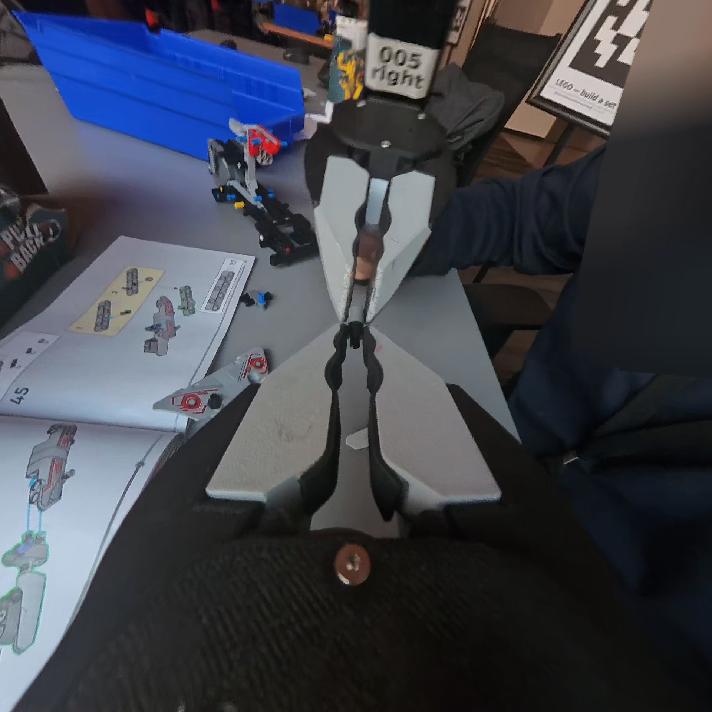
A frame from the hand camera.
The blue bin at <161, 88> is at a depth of 0.370 metres.
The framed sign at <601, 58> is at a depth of 0.700 metres.
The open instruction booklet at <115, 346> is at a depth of 0.206 metres.
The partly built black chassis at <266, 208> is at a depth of 0.327 metres.
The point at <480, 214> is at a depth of 0.343 metres.
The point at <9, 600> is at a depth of 0.116 metres.
